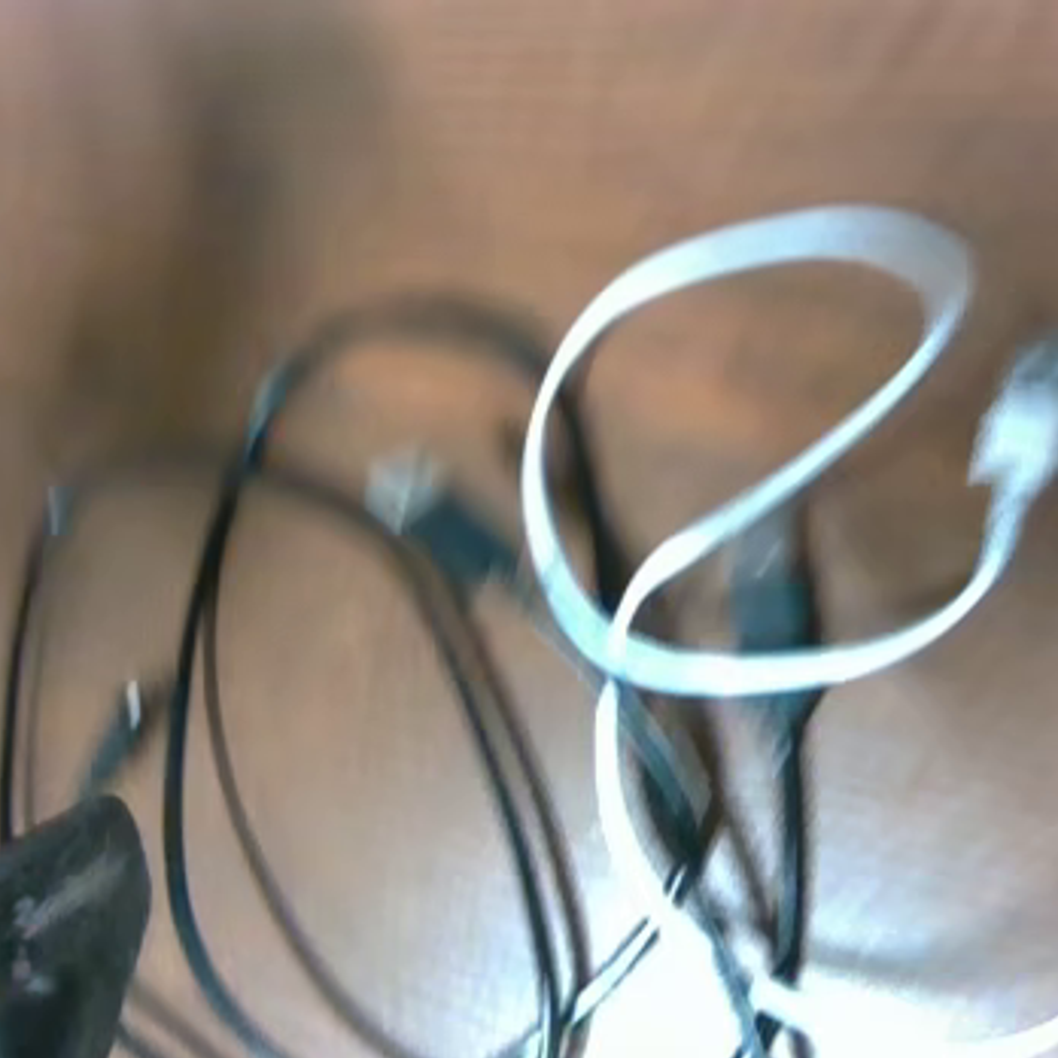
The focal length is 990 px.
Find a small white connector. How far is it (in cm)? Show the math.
Pixel: (1029, 430)
Opposite edges: (1008, 500), (1056, 333)
Size in the image = √((1056 - 1008)² + (500 - 333)²) = 174 px
True size ≈ 3.3 cm
Depth = focal length · true size / size in the image = 990 · 3.3 / 174 = 18.8 cm
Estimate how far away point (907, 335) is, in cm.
19.5
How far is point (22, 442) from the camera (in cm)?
29.9
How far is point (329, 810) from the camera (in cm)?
23.6
